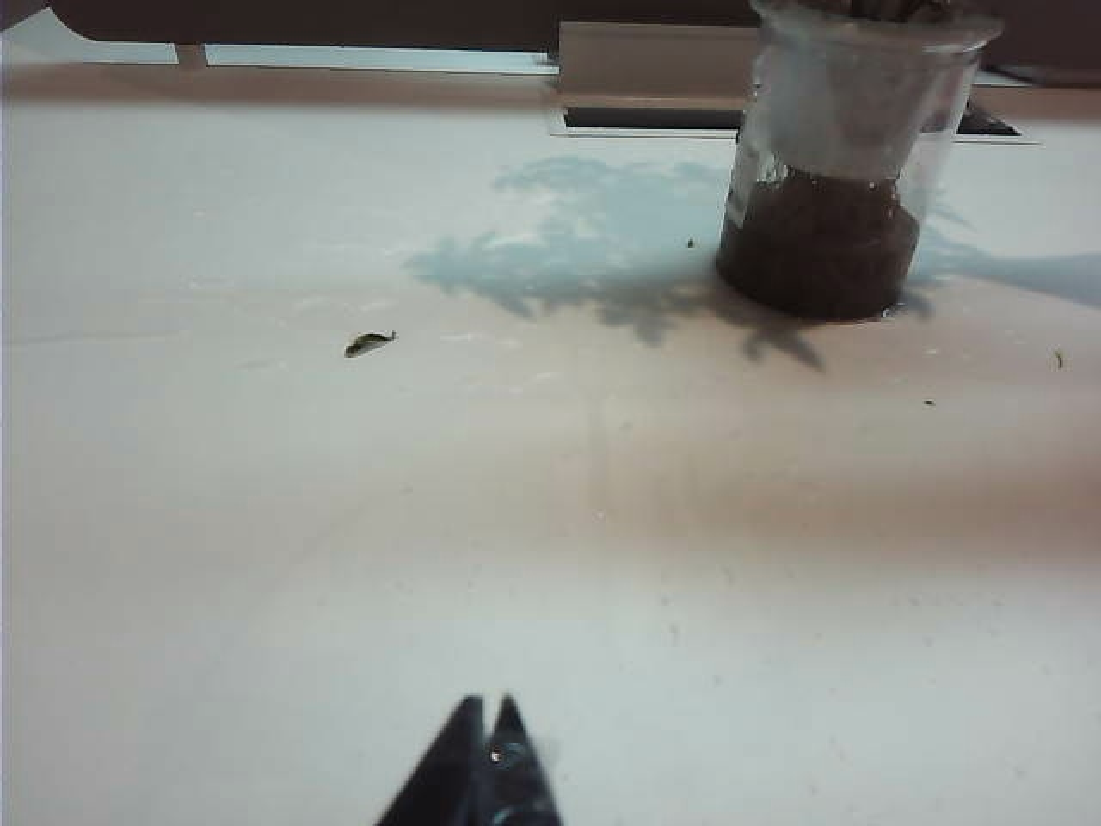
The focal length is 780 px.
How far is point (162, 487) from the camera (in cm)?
29.0
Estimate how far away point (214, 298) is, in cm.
39.3
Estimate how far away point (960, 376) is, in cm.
37.2
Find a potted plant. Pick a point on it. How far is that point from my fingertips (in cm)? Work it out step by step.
Where the fingertips would meet: pixel (488, 727), depth: about 9.5 cm
Potted plant: pixel (862, 81), depth: about 33.8 cm
Forward = object depth - fingertip depth = 33.8 - 9.5 = 24.3 cm
Right of the fingertips: about 13.7 cm
Down from the fingertips: about -18.2 cm
Distance = sqrt(forward^2 + right^2 + down^2) = sqrt(24.3^2 + 13.7^2 + (-18.2)^2) = 33.3 cm
